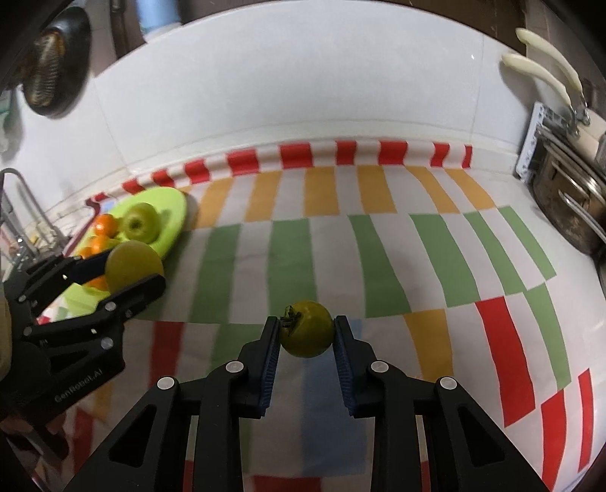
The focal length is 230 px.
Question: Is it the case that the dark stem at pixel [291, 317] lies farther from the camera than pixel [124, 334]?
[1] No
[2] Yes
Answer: [1] No

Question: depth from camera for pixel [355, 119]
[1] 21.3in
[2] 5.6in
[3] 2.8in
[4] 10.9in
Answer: [4] 10.9in

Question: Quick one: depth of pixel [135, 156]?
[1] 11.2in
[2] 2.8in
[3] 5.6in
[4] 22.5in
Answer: [1] 11.2in

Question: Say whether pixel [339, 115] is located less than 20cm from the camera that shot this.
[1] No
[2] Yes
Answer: [1] No

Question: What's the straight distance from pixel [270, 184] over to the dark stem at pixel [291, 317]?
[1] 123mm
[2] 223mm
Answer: [2] 223mm

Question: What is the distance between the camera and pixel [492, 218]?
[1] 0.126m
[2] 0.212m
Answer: [2] 0.212m

